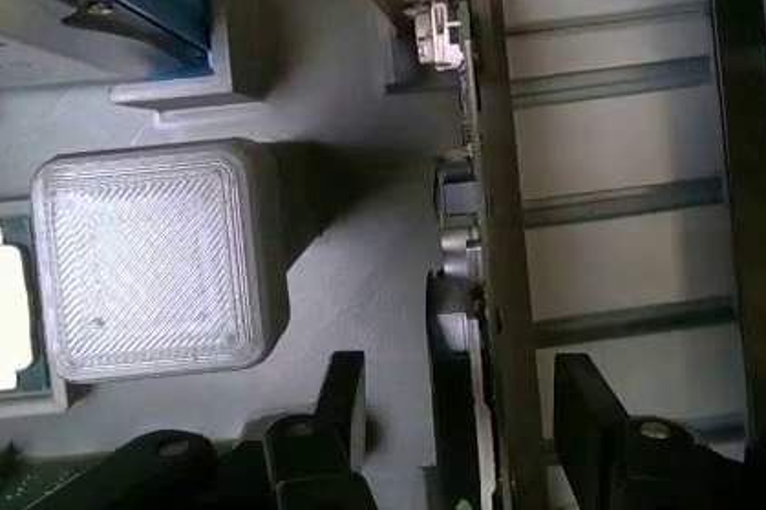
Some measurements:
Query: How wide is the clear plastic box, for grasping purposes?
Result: About 3.0cm, judging by the image.
